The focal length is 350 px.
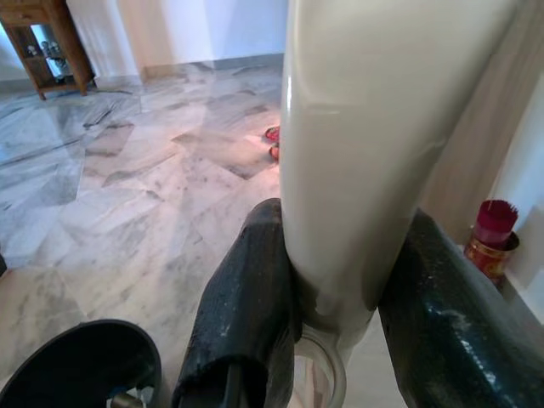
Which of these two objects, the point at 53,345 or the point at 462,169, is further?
the point at 462,169

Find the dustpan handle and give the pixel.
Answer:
(374, 154)

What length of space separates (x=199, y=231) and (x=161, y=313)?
1.145ft

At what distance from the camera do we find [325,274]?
0.063 meters

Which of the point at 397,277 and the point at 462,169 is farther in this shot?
the point at 462,169

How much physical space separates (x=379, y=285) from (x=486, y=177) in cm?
102.9

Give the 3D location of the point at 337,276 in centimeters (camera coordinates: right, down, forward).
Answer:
(1.2, 1.3, 6.3)

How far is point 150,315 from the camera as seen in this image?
3.410 ft

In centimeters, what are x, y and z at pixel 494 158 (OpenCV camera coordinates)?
(57.2, -11.3, 89.1)

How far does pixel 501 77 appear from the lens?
2.561 ft

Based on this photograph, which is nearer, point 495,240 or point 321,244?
point 321,244

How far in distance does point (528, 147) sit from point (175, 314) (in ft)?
3.457

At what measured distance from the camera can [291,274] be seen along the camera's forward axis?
0.065 metres

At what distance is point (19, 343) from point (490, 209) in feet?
4.396

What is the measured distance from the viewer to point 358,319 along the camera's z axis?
0.073 metres

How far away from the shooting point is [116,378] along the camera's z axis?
822mm

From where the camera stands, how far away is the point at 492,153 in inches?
34.65

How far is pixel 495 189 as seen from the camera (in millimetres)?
953
